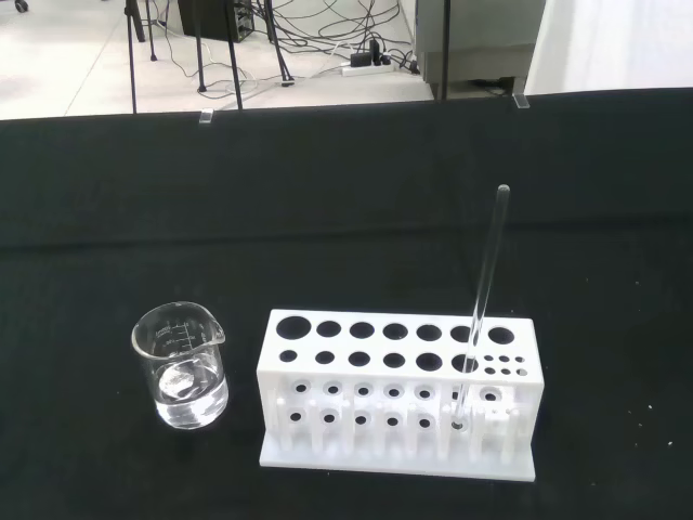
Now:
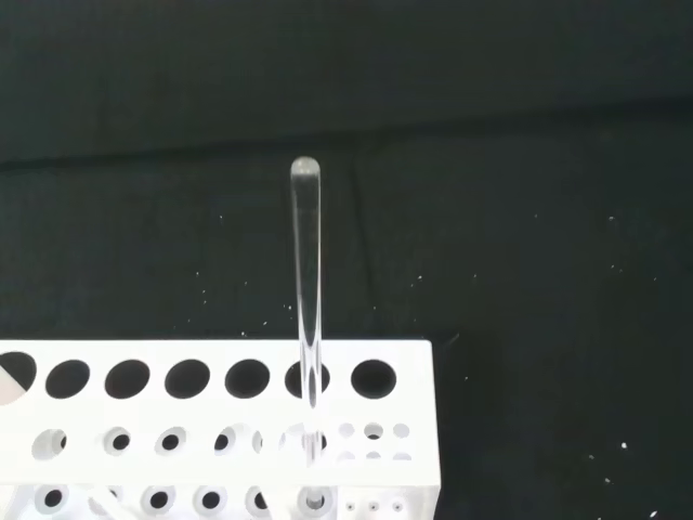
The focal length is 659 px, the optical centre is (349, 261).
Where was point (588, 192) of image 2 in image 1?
[622, 267]
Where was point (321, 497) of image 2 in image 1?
[461, 423]
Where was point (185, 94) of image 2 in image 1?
[346, 201]
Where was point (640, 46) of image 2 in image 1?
[654, 181]
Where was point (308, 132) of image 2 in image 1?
[429, 225]
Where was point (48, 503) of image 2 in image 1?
[293, 419]
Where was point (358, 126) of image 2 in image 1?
[463, 223]
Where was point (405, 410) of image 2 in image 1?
[521, 350]
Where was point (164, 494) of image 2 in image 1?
[363, 418]
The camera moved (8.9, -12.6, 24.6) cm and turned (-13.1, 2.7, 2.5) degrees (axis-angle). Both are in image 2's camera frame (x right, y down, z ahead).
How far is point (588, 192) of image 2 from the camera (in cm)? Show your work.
In image 1: (622, 267)
Lens distortion: small
Without the rotation = (622, 267) rotated by (13.1, -2.7, -2.5) degrees = (589, 104)
Disparity in y = 104 - 192 = -88 px
Pixels from centre = 104 - 261 = -157 px
Depth = (focal length × move down - pixels from centre × move ahead) / disparity = (659 × (-12.6) - (-157) × 24.6) / (-88) = (-8303.4 - (-3862.2)) / (-88) = -4441.2 / (-88) = 50.5 cm
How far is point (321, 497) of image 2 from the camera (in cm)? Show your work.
In image 1: (461, 423)
Lens distortion: small
Without the rotation = (461, 423) rotated by (13.1, -2.7, -2.5) degrees = (430, 264)
Disparity in y = 264 - 497 = -233 px
Pixels from centre = 264 - 261 = 3 px
Depth = (focal length × move down - pixels from centre × move ahead) / disparity = (659 × (-12.6) - 3 × 24.6) / (-233) = (-8303.4 - 73.8) / (-233) = -8377.2 / (-233) = 36.0 cm
